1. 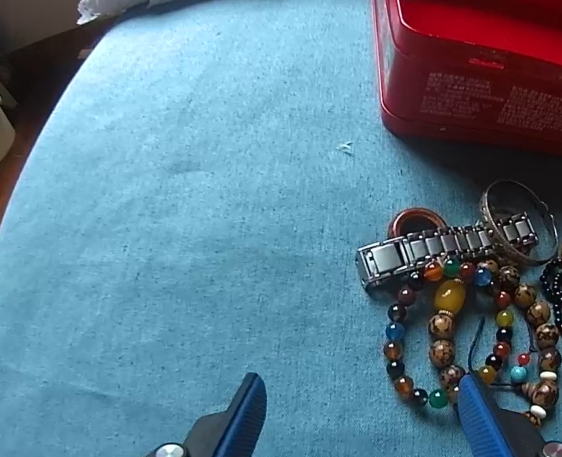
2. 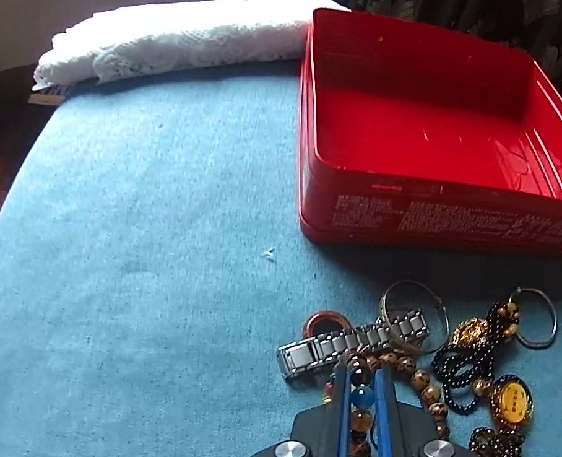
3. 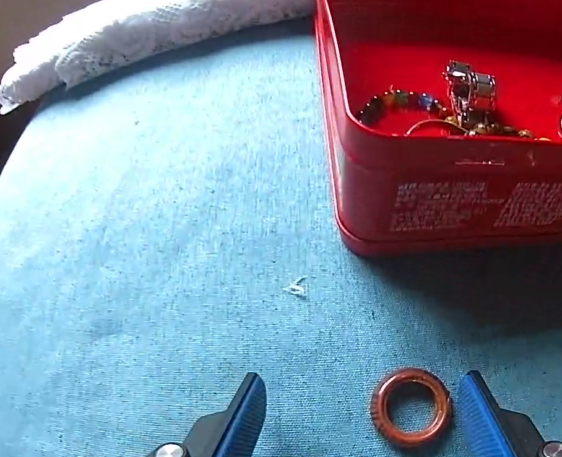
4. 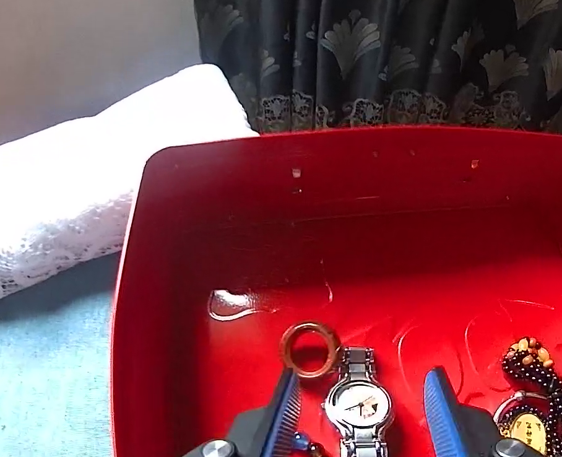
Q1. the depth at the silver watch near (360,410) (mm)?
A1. The distance between the camera and the silver watch near (360,410) comes out to 142 mm.

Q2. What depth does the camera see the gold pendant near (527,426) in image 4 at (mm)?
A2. The picture puts the gold pendant near (527,426) in image 4 at a depth of 134 mm.

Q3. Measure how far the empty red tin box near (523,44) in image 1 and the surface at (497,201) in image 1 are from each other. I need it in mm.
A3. Measured point to point, the empty red tin box near (523,44) in image 1 and the surface at (497,201) in image 1 are 182 mm apart.

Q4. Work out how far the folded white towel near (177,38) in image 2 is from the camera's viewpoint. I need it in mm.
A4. The picture puts the folded white towel near (177,38) in image 2 at a depth of 334 mm.

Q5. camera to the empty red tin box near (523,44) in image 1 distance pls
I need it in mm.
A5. From where the picture was taken, the empty red tin box near (523,44) in image 1 is about 246 mm away.

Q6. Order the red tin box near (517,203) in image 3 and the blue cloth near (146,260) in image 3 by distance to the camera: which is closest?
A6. Of the red tin box near (517,203) in image 3 and the blue cloth near (146,260) in image 3, the camera is closer to the red tin box.

